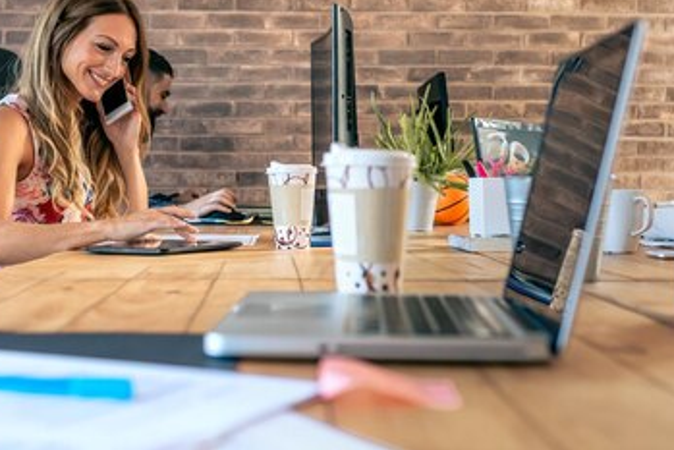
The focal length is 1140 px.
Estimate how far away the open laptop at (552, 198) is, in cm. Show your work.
Edges: (204, 353), (644, 26)
True size ≈ 42.0 cm
Size in pixels = sqrt((644 - 204)^2 + (353 - 26)^2) = 548 px
Depth = focal length * true size / size in pixels = 1140 * 42.0 / 548 = 87.4 cm
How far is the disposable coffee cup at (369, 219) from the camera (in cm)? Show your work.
Edges: (372, 149), (358, 294)
True size ≈ 13.5 cm
Size in pixels = sqrt((372 - 358)^2 + (294 - 149)^2) = 146 px
Depth = focal length * true size / size in pixels = 1140 * 13.5 / 146 = 105.4 cm
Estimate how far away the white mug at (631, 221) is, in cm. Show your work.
Edges: (627, 188), (627, 253)
True size ≈ 10.4 cm
Size in pixels = 253 - 188 = 65 px
Depth = focal length * true size / size in pixels = 1140 * 10.4 / 65 = 182.4 cm
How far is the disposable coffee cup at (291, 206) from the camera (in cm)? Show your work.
Edges: (292, 163), (286, 250)
True size ≈ 14.7 cm
Size in pixels = sqrt((292 - 286)^2 + (250 - 163)^2) = 87 px
Depth = focal length * true size / size in pixels = 1140 * 14.7 / 87 = 192.6 cm
